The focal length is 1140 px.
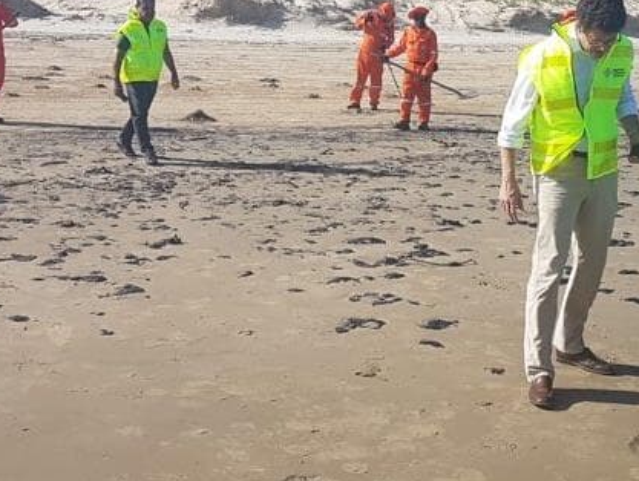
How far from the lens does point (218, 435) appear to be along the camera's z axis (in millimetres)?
4744

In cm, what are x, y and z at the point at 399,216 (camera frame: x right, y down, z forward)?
(63, -19, 902)

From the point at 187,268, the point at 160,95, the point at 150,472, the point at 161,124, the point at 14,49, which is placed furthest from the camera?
the point at 14,49

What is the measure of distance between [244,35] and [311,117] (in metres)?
17.0

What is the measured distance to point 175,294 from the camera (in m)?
6.67

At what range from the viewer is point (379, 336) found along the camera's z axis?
598cm

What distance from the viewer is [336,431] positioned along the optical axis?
189 inches

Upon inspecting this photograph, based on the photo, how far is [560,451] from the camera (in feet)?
15.2

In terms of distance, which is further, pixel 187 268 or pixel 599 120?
pixel 187 268

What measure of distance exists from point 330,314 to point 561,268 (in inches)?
63.6

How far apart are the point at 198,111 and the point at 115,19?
20507mm

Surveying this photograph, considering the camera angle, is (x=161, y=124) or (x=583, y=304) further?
(x=161, y=124)

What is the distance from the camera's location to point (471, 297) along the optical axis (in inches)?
265

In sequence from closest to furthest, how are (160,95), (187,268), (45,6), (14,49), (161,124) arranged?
1. (187,268)
2. (161,124)
3. (160,95)
4. (14,49)
5. (45,6)

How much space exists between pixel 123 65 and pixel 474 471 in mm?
7732

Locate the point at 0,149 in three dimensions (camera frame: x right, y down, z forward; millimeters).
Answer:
(-3262, -944, 12035)

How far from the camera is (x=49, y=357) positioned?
5611 millimetres

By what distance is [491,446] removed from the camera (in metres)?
4.66

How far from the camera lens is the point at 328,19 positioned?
118 ft

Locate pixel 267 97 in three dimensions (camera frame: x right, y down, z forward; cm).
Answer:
(-82, -226, 1809)

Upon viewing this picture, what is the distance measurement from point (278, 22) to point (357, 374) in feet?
101

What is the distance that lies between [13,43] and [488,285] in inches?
821

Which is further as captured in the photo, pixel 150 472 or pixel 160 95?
pixel 160 95
